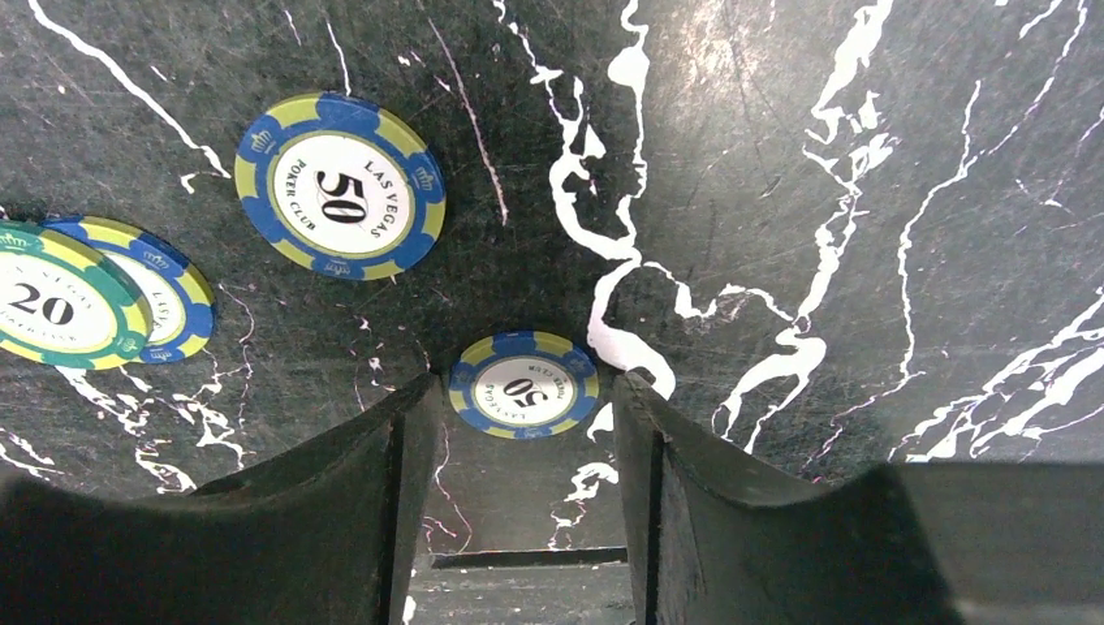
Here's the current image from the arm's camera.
would the blue disc located at 335,166 be more than 0.6 inches across
Write 1 for yes and 0 for no.
1
